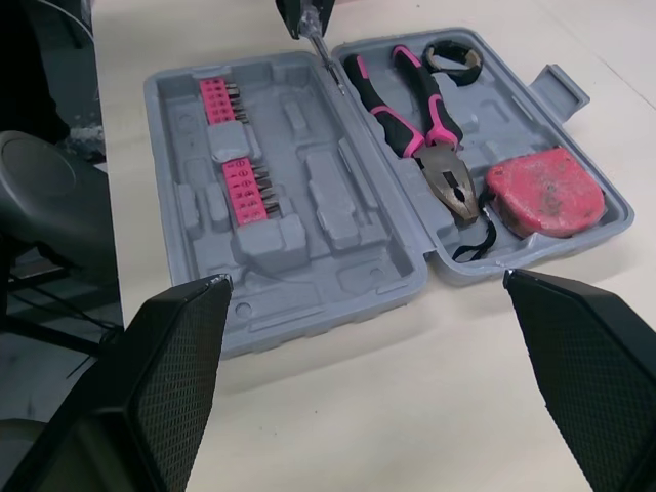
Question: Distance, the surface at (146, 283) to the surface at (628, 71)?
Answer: 405 millimeters

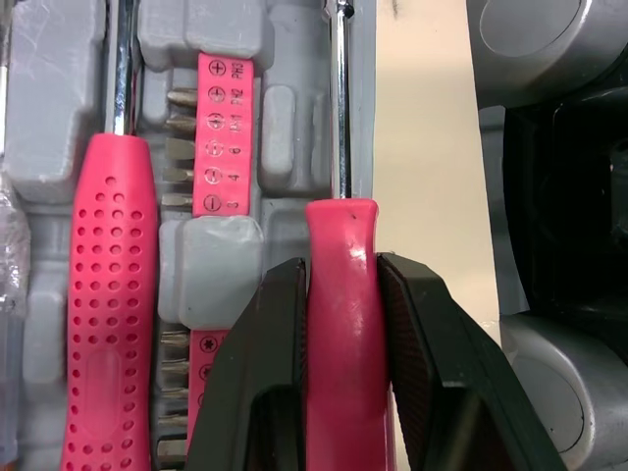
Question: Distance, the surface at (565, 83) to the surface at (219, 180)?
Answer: 236 millimeters

